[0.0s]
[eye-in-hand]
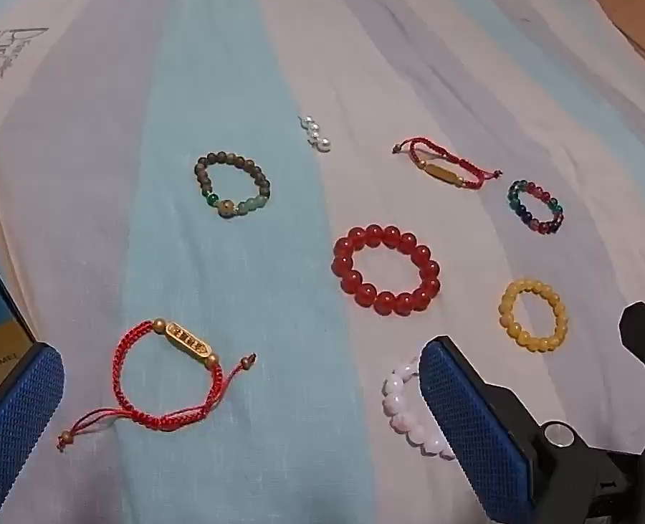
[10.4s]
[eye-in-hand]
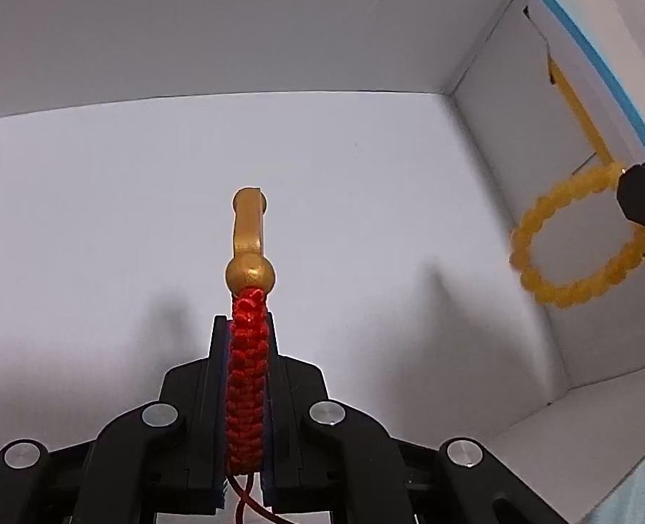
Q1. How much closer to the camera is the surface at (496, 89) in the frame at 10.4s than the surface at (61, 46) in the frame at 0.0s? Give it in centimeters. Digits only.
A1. 17.2

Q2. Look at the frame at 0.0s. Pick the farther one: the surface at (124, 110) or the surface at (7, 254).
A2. surface at (124, 110)

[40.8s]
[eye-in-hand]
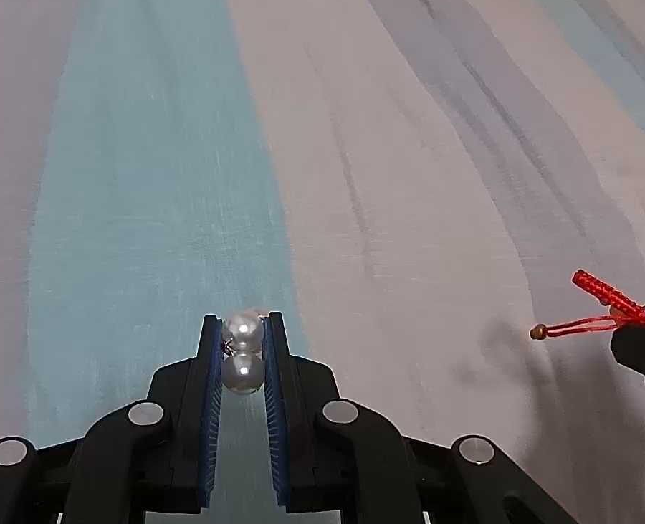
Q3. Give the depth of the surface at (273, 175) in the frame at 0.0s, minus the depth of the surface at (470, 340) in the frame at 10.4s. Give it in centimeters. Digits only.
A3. 11.3

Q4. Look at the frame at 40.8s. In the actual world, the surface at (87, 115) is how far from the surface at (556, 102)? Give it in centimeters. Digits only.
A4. 42.1

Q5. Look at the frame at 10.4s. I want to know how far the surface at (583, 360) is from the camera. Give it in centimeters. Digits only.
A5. 22.9

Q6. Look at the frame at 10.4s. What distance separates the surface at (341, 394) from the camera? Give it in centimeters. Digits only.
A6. 19.6

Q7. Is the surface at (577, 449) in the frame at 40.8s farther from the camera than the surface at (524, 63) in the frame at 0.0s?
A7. no

